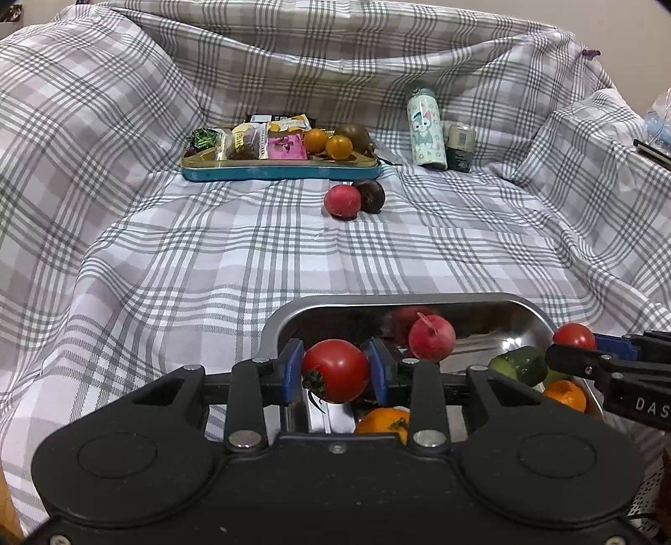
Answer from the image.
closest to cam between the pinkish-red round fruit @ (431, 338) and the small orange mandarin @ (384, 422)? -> the small orange mandarin
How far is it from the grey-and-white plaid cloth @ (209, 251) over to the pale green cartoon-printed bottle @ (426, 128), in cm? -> 44.8 centimetres
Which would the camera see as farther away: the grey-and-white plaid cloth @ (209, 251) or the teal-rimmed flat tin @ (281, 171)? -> the teal-rimmed flat tin
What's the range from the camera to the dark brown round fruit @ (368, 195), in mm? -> 361 millimetres
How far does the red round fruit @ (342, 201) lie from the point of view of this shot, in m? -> 0.334 metres
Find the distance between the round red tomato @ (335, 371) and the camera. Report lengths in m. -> 0.132 metres
